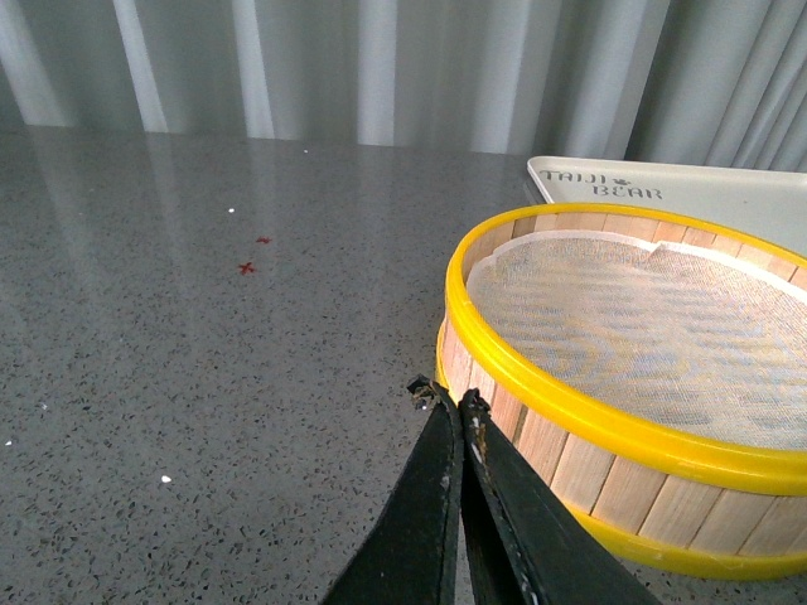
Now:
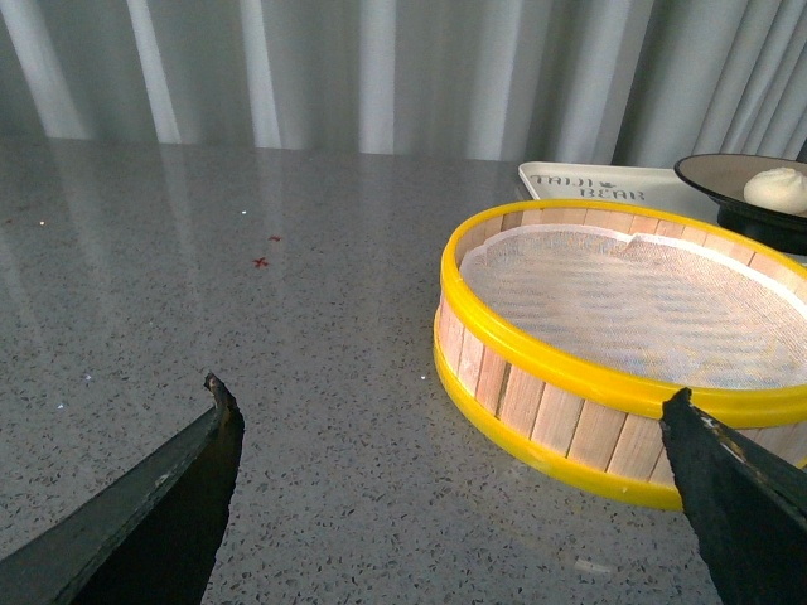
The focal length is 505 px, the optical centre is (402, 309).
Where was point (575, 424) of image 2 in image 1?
[603, 481]
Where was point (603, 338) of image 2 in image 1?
[628, 366]
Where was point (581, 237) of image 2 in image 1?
[600, 245]
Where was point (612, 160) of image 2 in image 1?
[625, 154]
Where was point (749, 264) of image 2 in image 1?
[790, 279]
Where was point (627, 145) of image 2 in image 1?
[640, 137]
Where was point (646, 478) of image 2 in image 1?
[685, 544]
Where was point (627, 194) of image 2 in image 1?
[643, 192]
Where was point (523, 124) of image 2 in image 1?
[532, 115]
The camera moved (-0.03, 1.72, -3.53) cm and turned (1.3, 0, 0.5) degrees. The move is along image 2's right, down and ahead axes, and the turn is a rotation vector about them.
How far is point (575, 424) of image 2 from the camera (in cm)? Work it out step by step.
In image 1: (603, 481)
Lens distortion: small
Corrected for the turn = (603, 481) rotated by (-1.3, 0, -0.5) degrees = (606, 492)
Shift in y = 492 − 424 = 68 px
Pixels from centre = 492 − 309 = 183 px
Depth = (focal length × move down − pixels from centre × move ahead) ÷ shift = (505 × 1.72 − 183 × (-3.53)) ÷ 68 = (868.6 − (-645.99)) ÷ 68 = 1514.59 ÷ 68 = 22.3 cm
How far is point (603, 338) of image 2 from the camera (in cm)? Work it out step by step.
In image 1: (628, 366)
Lens distortion: small
Corrected for the turn = (628, 366) rotated by (-1.3, 0, -0.5) degrees = (629, 376)
Shift in y = 376 − 338 = 38 px
Pixels from centre = 376 − 309 = 67 px
Depth = (focal length × move down − pixels from centre × move ahead) ÷ shift = (505 × 1.72 − 67 × (-3.53)) ÷ 38 = (868.6 − (-236.51)) ÷ 38 = 1105.11 ÷ 38 = 29.1 cm
